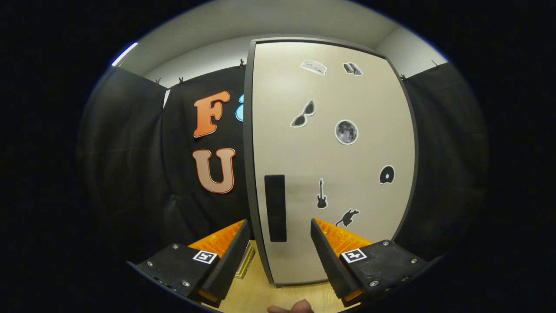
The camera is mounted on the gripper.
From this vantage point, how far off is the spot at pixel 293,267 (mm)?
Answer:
The camera is 247 mm from the spot at pixel 293,267.
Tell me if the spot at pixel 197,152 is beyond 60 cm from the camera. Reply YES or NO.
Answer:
YES.
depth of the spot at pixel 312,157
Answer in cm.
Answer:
22.1 cm.
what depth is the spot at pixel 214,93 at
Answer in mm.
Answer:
That's 749 mm.
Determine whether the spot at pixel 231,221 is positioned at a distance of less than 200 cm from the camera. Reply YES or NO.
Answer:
YES.
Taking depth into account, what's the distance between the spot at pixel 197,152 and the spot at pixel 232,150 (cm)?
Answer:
Looks like 24.5 cm.
